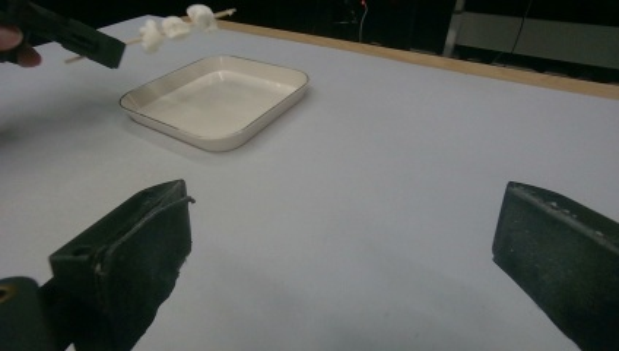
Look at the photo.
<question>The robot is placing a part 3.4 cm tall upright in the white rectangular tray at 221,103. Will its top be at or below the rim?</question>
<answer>no</answer>
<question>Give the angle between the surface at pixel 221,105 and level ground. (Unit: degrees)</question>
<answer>~0°</answer>
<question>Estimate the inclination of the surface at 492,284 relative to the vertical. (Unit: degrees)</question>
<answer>~90°</answer>
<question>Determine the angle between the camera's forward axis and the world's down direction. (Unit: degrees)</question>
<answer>~49°</answer>
